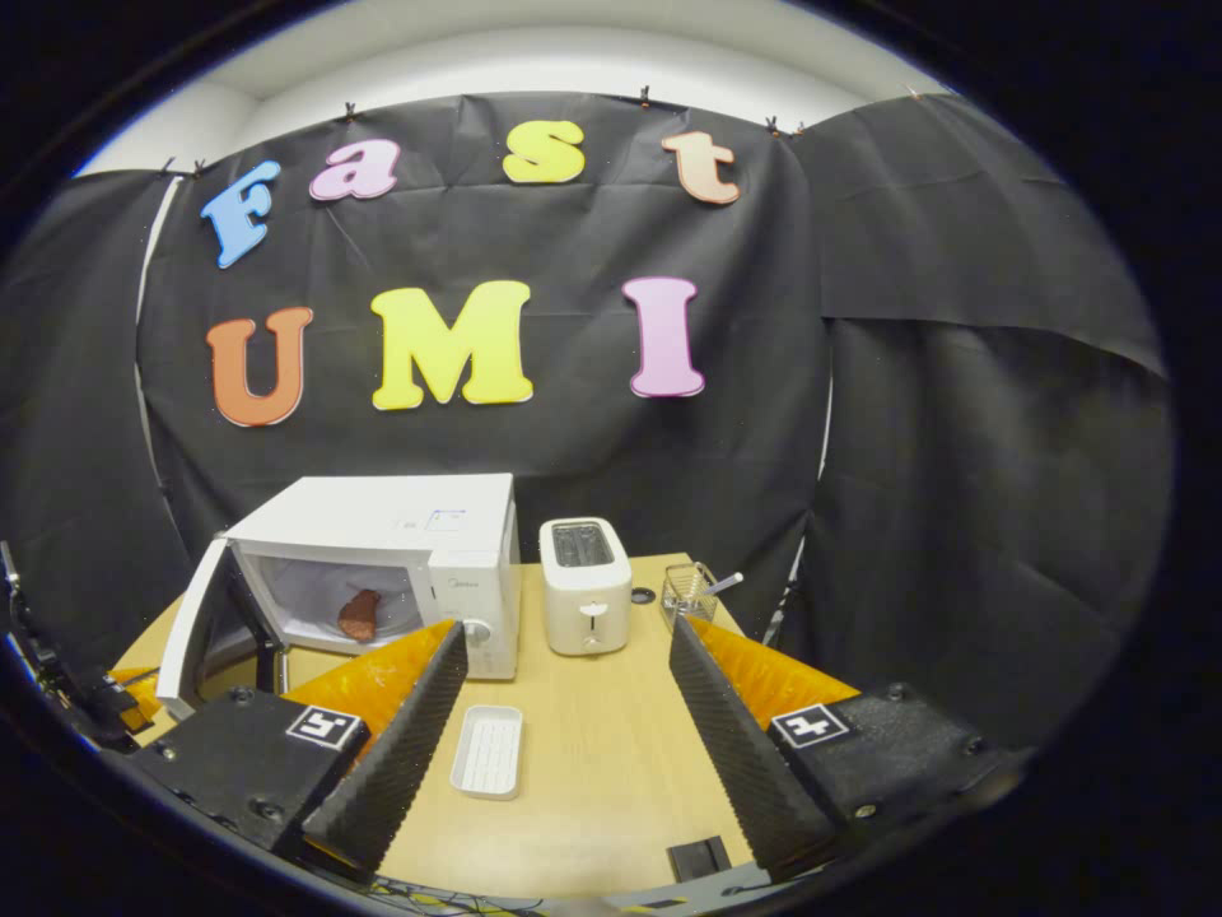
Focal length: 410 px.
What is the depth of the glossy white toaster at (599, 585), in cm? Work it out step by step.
True size ≈ 12.2 cm
Edge pixels: (544, 590), (631, 583)
Size in pixels = √((631 - 544)² + (590 - 583)²) = 87 px
Depth = focal length · true size / size in pixels = 410 · 12.2 / 87 = 57.5 cm
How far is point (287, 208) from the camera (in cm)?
65.6
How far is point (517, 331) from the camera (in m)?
0.84
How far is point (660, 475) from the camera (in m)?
0.92
